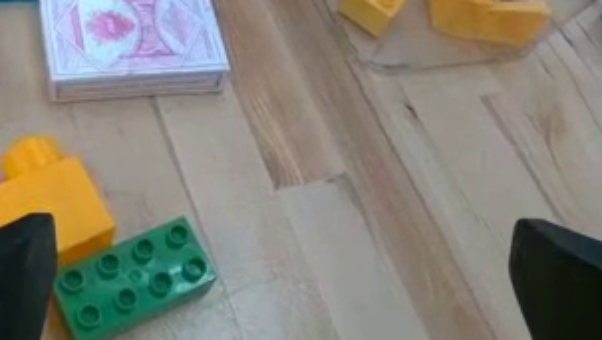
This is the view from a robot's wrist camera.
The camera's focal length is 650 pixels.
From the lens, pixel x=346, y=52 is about 0.394 metres away.
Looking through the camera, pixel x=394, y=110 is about 0.384 metres away.
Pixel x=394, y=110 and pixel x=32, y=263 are 0.309 metres apart.
